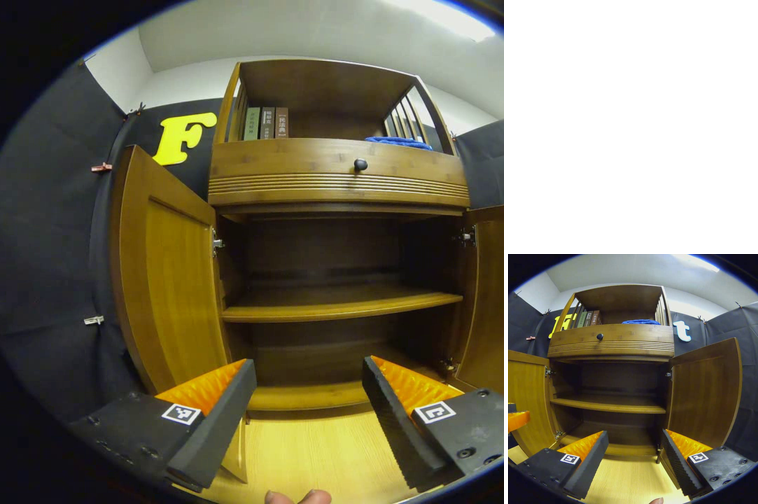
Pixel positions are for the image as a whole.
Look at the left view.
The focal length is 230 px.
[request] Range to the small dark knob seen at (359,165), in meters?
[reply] 0.341m
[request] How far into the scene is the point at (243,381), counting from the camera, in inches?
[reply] 4.7in
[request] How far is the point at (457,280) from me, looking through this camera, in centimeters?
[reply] 34.0cm
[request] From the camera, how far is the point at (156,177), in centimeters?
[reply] 17.5cm
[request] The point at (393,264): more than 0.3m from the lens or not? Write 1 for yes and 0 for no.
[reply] 1
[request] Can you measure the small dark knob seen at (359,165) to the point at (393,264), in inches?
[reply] 20.2in
